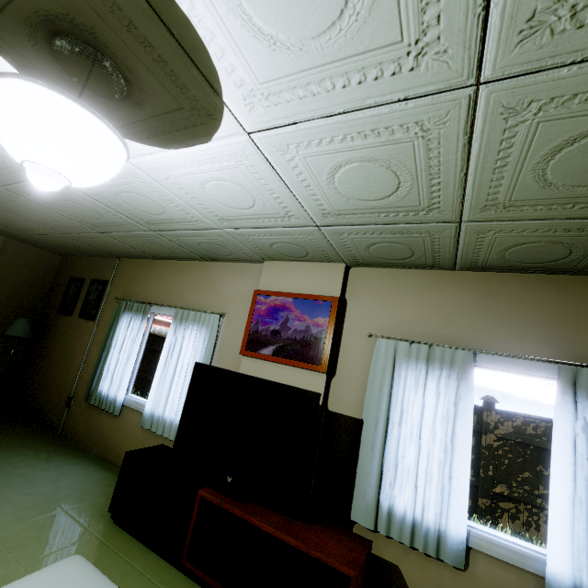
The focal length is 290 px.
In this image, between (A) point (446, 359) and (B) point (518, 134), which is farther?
(A) point (446, 359)

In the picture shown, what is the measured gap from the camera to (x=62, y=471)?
3.35m

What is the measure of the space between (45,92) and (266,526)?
262cm

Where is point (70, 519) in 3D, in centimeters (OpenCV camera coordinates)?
(-198, 200, 260)

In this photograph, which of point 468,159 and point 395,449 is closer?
point 468,159

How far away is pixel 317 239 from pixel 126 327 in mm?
3320

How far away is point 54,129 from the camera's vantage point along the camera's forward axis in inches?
41.4

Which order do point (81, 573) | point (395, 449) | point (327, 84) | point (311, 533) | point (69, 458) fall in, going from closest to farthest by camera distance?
point (327, 84) < point (81, 573) < point (311, 533) < point (395, 449) < point (69, 458)

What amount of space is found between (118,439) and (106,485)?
695 millimetres

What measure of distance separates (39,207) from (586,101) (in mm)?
4417

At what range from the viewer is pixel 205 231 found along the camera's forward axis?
2.95 metres

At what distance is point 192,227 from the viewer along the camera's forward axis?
2.92m

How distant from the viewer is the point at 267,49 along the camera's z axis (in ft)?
3.47

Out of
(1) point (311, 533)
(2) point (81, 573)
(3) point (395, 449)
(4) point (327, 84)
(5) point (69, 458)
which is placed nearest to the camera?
(4) point (327, 84)

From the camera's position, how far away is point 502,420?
19.7ft

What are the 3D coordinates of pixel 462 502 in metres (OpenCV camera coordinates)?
(1.24, 1.53, 2.17)

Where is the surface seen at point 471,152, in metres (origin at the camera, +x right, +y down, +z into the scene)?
(0.80, -0.64, 1.33)

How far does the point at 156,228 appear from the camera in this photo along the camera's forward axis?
3154mm

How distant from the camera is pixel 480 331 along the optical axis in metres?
2.46

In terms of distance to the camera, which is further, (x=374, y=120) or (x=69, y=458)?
(x=69, y=458)

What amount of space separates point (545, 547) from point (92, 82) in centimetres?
847

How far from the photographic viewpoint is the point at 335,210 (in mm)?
2062

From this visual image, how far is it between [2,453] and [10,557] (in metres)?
2.00
